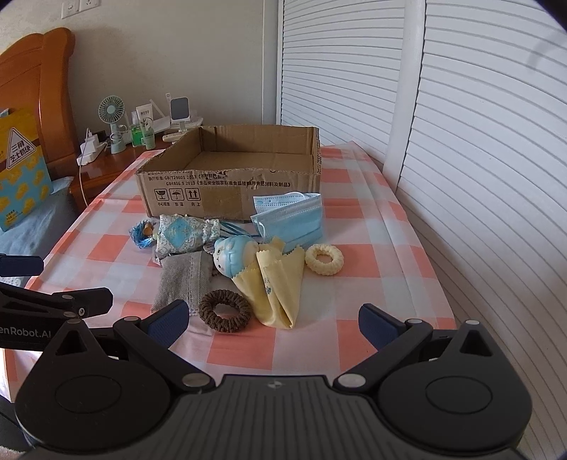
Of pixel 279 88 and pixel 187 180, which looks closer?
pixel 187 180

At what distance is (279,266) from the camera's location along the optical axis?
23.6 cm

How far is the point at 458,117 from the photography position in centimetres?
29.4

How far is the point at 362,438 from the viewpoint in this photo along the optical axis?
38 millimetres

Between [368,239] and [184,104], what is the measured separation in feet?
2.486

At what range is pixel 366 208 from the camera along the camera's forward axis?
0.383 metres

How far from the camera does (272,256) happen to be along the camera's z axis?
0.828ft

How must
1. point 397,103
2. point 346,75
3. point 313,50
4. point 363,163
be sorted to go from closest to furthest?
point 397,103 < point 363,163 < point 346,75 < point 313,50

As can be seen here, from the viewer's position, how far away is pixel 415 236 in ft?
1.095

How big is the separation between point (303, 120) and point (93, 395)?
97.2 cm

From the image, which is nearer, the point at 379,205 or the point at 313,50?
the point at 379,205

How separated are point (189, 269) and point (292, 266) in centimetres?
11.0

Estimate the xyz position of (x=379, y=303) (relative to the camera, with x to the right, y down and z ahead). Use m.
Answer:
(0.108, 0.062, 0.250)

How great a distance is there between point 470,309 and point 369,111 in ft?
1.578

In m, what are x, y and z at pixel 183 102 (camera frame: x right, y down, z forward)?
(-0.299, -0.468, 0.756)

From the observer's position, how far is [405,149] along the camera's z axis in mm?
429

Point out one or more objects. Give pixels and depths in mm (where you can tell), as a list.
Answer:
- cream hair tie (324, 259)
- yellow cloth (280, 287): 233 mm
- blue face mask (288, 218): 299 mm
- blue tassel (182, 232): 290 mm
- grey cloth (184, 280): 258 mm
- open cardboard box (230, 184): 320 mm

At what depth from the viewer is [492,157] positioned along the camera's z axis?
0.259m
